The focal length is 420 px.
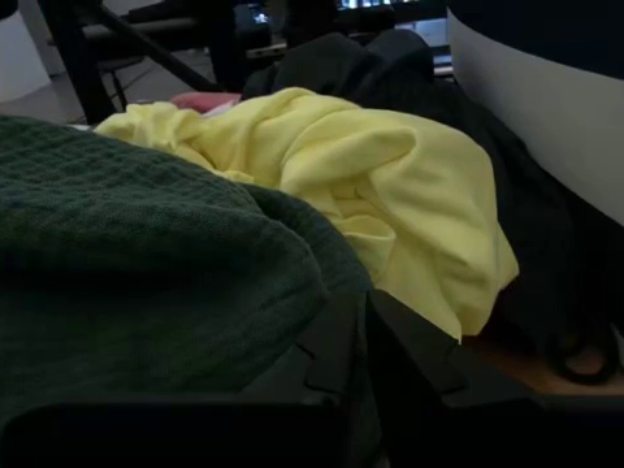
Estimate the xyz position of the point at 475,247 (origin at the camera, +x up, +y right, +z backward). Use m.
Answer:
(-0.005, 0.062, -0.160)

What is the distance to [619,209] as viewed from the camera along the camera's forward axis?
0.186 metres

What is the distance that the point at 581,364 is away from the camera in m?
0.230

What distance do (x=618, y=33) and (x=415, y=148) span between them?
86 mm

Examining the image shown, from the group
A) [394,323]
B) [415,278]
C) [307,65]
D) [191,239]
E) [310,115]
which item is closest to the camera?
[394,323]

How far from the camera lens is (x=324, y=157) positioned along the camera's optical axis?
0.576ft

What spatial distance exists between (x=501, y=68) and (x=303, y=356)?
0.813 feet

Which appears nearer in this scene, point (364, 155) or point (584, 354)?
point (364, 155)

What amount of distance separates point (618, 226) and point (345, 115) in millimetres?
136

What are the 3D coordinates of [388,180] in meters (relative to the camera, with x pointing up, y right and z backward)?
(0.021, 0.030, -0.165)

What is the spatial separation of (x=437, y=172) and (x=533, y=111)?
0.342ft

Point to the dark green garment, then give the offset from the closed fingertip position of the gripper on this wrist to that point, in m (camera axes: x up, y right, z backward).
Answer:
(96, 261), offset (0.012, -0.064, 0.007)

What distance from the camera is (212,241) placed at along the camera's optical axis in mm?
107

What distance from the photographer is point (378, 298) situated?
0.322ft

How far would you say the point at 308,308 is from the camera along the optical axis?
0.360 feet

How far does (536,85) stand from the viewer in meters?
0.218

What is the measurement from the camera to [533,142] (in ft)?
0.794

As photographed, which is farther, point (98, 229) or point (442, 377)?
point (98, 229)
